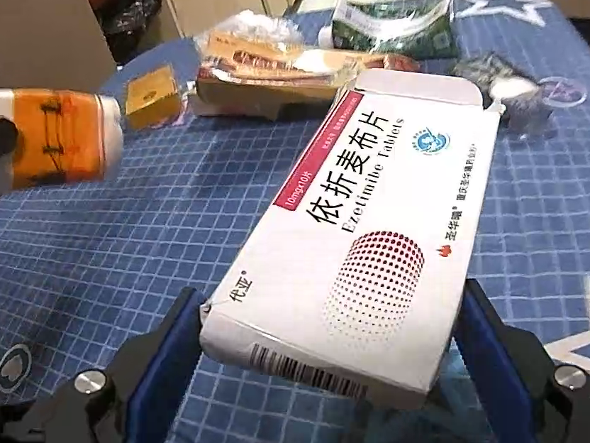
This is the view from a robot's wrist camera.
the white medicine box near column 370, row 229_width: 6 cm
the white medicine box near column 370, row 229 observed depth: 12 cm
